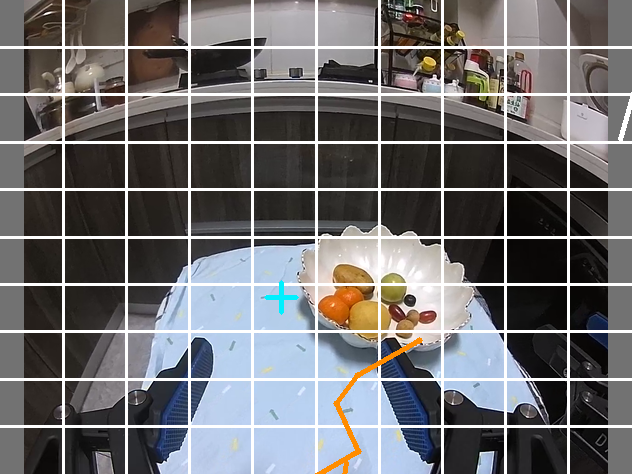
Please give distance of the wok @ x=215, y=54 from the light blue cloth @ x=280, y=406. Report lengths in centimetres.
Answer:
90.4
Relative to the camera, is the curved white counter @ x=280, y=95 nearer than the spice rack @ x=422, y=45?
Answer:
yes
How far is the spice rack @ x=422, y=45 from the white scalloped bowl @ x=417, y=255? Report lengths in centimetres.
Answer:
90.3
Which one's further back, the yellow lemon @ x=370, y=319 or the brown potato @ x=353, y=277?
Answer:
brown potato
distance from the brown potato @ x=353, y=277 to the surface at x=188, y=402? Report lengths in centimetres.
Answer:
39.0
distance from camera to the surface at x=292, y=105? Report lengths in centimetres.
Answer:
62.4
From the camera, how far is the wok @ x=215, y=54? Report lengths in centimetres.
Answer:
69.1
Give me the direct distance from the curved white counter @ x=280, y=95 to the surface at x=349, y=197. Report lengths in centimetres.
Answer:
32.8
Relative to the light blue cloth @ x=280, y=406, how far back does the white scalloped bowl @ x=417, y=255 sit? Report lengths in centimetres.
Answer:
21.9
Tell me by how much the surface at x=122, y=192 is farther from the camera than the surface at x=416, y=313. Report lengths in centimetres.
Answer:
28.1
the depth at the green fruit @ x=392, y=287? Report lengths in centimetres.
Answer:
43.4
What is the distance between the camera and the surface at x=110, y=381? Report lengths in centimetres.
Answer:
69.8
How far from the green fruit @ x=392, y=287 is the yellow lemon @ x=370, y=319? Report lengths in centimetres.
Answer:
9.4
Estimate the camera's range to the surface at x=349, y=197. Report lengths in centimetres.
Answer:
76.5
